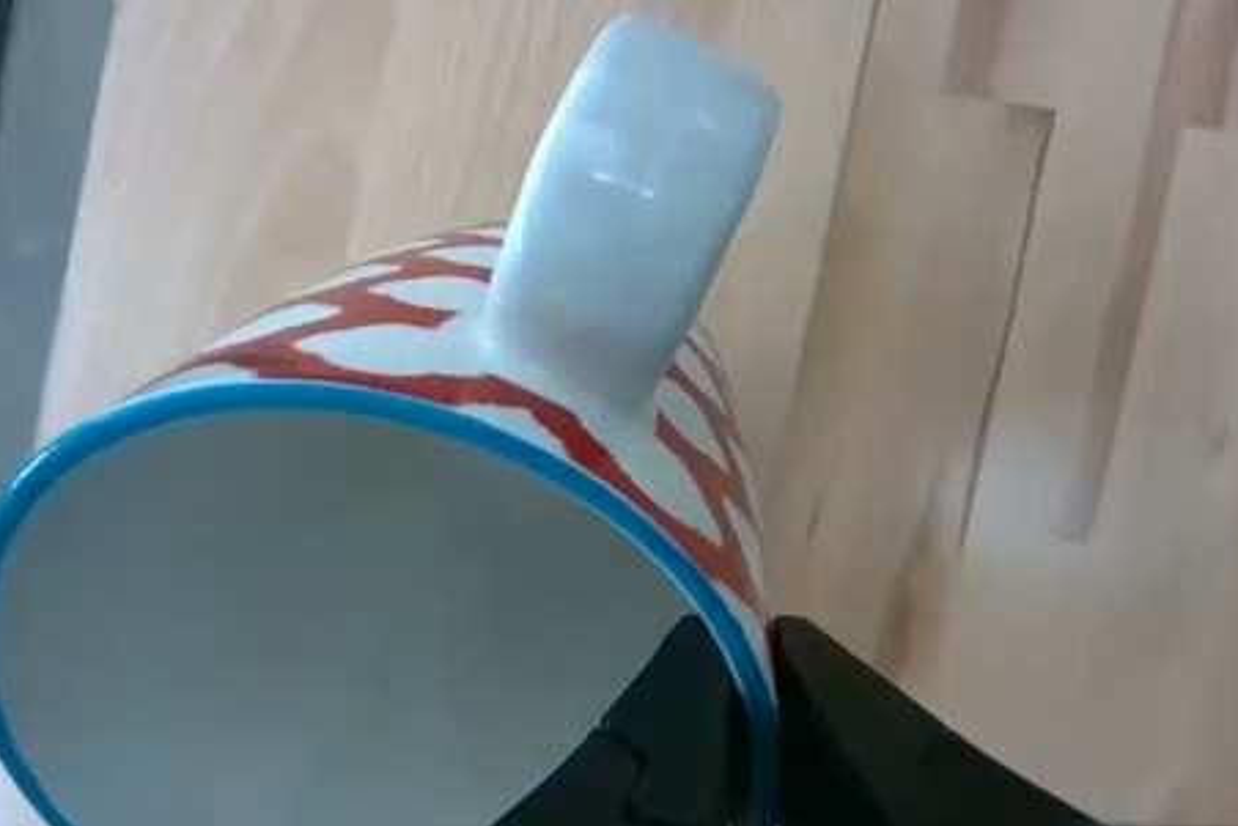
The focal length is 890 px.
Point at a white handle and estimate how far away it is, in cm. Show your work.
Pixel: (643, 174)
Edges: (531, 166), (717, 259)
Span in pixels = √((717 − 531)² + (259 − 166)²) = 208 px
True span ≈ 1.9 cm
Depth = focal length × true span ÷ span in pixels = 890 × 1.9 ÷ 208 = 8.1 cm
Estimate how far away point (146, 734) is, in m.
0.111
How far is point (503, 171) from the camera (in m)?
0.215
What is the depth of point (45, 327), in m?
1.417
